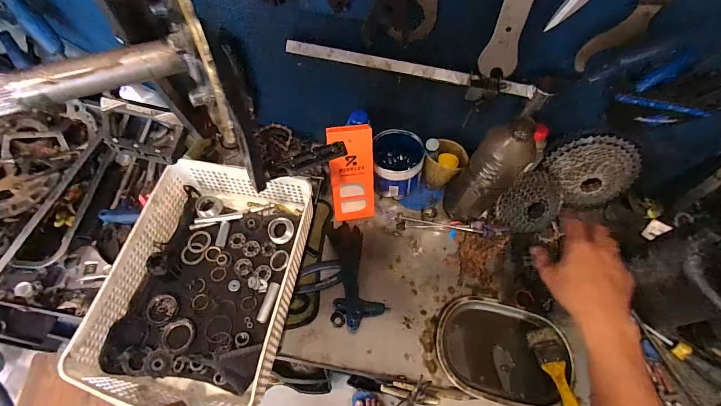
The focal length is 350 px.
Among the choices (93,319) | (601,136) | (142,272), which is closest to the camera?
(93,319)

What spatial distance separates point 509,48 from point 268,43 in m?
0.35

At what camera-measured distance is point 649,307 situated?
0.63 metres

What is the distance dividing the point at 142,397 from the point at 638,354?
0.57 m

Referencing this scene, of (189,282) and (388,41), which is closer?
(388,41)

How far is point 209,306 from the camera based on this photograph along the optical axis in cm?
53.2

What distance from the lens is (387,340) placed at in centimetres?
58.6

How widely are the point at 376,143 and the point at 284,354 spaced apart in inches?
16.36

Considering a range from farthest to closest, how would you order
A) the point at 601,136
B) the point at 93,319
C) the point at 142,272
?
the point at 601,136 → the point at 142,272 → the point at 93,319

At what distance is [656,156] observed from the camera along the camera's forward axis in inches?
24.42

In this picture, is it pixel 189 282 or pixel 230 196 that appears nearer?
pixel 189 282

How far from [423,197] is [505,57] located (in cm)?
31.1

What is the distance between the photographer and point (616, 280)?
42.5cm

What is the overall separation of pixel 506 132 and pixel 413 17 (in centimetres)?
20.0

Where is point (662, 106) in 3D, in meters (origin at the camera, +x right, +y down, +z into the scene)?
(0.408, -0.130, 0.473)

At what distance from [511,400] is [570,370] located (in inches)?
4.66

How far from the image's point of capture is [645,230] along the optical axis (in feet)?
2.19

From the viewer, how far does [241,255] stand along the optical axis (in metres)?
0.57

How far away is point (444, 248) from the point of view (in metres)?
0.67

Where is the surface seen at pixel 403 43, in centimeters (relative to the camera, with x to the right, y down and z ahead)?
(6.0, -22.1, 48.6)

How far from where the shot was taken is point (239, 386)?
1.527ft

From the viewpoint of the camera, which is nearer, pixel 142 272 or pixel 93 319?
pixel 93 319

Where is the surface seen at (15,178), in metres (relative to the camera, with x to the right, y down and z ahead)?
(-0.566, -0.040, 0.574)
